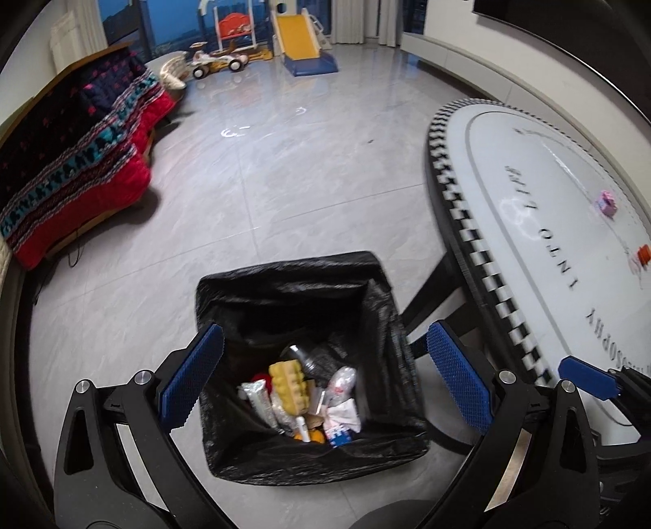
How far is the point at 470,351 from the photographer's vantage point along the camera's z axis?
3.12 inches

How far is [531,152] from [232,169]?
0.94m

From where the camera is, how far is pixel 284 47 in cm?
161.2

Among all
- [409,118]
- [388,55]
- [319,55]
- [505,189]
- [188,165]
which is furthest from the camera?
[388,55]

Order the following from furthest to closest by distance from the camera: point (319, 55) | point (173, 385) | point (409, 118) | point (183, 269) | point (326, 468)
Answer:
point (319, 55) → point (409, 118) → point (183, 269) → point (326, 468) → point (173, 385)

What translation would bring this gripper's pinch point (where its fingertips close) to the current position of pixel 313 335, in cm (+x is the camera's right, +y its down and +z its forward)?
(-2.9, 11.8, 36.8)

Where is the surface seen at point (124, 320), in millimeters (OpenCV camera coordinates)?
(-608, 179, 554)

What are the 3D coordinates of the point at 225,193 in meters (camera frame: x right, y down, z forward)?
(-0.359, -0.234, 0.809)

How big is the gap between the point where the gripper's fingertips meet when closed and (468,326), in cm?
15.4

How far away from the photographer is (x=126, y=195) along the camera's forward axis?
646mm

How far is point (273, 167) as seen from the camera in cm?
87.5

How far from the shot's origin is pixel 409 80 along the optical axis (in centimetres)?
153.5

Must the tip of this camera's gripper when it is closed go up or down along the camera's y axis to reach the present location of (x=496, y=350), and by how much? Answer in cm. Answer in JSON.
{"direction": "down", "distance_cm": 3.3}

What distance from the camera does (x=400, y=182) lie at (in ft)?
2.73

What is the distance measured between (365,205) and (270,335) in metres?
0.51

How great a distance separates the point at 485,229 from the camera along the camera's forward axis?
197 millimetres

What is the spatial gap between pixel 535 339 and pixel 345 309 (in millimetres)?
324

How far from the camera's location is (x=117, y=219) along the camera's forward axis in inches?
30.15

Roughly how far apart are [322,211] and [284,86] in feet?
4.03

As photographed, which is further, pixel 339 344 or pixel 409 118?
pixel 409 118

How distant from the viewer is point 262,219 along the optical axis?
0.74m

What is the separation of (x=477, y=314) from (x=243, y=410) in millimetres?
374

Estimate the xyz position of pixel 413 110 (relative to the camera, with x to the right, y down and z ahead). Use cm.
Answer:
(48.0, -84.7, 118.3)

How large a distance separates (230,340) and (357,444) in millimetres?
261

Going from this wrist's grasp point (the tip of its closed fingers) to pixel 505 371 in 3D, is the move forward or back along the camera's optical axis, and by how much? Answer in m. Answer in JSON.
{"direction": "back", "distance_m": 0.066}

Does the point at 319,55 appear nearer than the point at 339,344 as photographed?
No

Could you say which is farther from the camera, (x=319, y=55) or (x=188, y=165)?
(x=319, y=55)
